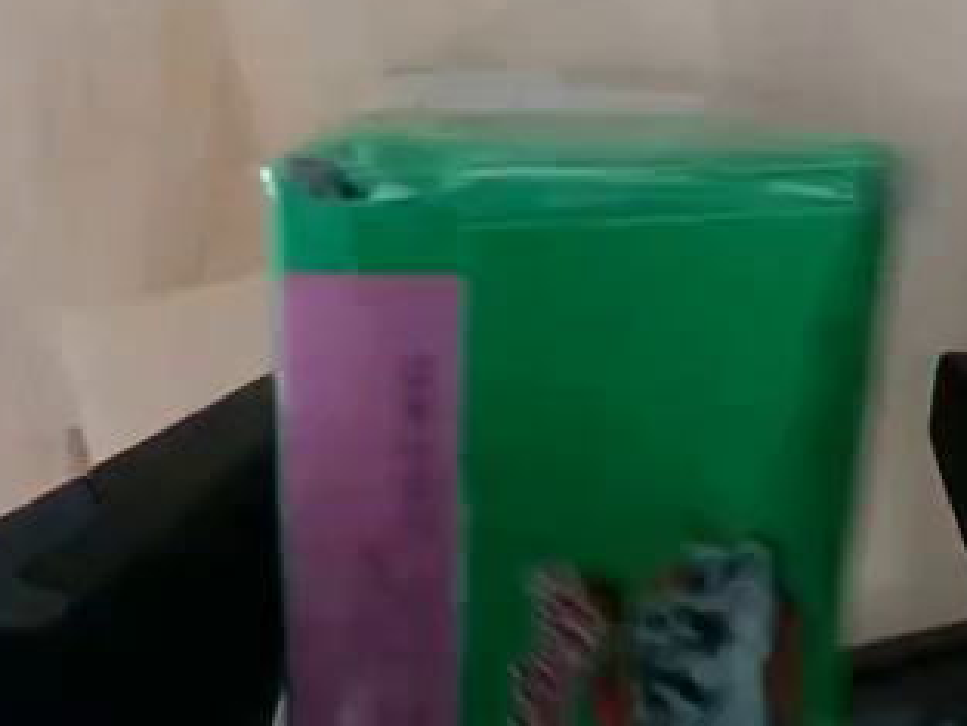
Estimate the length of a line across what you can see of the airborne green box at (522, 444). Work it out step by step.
Real size ≈ 4.9 cm
Endpoints: (282, 444), (857, 444)
Size in the image = 857 - 282 = 575 px
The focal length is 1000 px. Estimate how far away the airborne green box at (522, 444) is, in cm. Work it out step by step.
Distance from the camera = focal length * real size / size in the image = 1000 * 4.9 / 575 = 8.5 cm
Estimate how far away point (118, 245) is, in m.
0.190
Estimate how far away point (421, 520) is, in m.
0.081
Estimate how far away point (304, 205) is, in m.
0.075
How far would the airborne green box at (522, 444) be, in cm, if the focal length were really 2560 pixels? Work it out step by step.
Distance from the camera = focal length * real size / size in the image = 2560 * 4.9 / 575 = 21.8 cm
